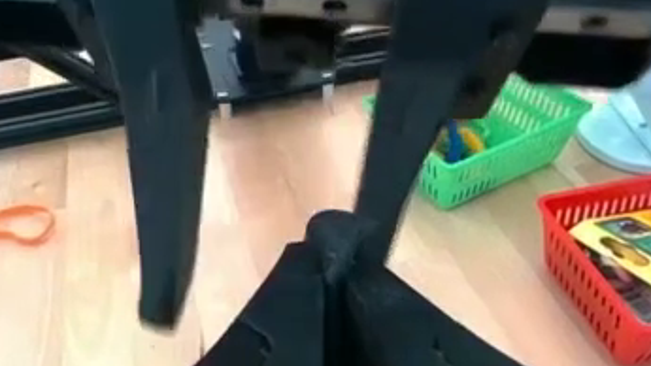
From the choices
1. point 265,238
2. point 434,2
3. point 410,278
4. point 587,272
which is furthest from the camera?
point 265,238

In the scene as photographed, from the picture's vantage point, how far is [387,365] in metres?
0.072

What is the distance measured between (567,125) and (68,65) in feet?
1.449

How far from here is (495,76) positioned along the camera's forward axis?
5.55 inches

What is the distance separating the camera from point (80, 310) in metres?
0.420

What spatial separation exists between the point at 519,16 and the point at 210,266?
35.9cm

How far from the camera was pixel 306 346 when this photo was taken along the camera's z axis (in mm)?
69

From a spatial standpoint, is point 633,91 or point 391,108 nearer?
point 391,108

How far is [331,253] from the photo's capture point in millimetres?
99

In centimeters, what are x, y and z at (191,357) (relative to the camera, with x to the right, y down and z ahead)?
(-8.7, 11.2, 39.1)

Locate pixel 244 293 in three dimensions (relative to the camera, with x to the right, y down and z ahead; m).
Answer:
(-0.058, 0.078, 0.432)

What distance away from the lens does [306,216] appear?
493 millimetres

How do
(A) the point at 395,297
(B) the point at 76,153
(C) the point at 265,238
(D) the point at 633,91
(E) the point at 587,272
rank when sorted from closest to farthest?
1. (A) the point at 395,297
2. (E) the point at 587,272
3. (C) the point at 265,238
4. (D) the point at 633,91
5. (B) the point at 76,153

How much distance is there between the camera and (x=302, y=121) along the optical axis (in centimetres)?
59.3

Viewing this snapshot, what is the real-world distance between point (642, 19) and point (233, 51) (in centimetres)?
54.0

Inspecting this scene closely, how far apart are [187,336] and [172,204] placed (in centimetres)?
30.1

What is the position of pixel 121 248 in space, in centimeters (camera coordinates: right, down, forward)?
(-15.9, 5.0, 46.5)

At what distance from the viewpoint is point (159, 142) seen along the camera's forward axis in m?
0.126

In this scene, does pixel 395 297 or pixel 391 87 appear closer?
pixel 395 297

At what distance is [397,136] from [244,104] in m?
0.501

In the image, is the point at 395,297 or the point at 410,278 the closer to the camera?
the point at 395,297

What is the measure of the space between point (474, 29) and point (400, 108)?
22mm

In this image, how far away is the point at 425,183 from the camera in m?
0.499
